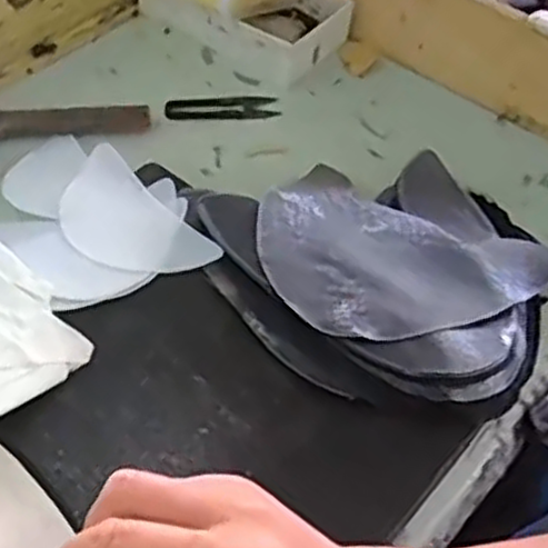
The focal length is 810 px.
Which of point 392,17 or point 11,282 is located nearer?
point 11,282

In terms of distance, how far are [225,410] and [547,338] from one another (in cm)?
24.0

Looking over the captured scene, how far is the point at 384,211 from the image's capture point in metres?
0.60

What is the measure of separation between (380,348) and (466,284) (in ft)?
0.30

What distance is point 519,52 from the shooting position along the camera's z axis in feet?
2.28

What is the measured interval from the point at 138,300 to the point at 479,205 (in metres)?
0.27

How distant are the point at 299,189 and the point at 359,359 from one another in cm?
16.1

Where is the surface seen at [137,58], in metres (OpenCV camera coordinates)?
(-0.128, -0.202, 0.744)

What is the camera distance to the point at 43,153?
0.63 m

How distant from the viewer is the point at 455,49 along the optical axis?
2.401 ft

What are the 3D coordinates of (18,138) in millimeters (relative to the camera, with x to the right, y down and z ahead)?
(-211, -112, 648)

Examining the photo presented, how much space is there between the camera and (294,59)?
0.73 m

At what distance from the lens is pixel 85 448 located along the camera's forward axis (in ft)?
1.51

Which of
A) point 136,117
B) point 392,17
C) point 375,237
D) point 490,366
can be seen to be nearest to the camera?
point 490,366

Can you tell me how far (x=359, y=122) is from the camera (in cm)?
71.7

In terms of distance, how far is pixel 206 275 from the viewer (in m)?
0.54

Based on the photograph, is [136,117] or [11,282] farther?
[136,117]

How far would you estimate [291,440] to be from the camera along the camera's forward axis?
48.3 cm

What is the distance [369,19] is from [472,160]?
6.87 inches

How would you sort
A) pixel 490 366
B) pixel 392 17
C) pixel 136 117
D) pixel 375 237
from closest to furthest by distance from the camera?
1. pixel 490 366
2. pixel 375 237
3. pixel 136 117
4. pixel 392 17

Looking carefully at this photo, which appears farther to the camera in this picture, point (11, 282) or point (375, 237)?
point (375, 237)

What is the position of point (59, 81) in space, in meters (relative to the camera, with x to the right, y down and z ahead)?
(-0.197, -0.177, 0.722)

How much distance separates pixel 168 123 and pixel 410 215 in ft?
0.74
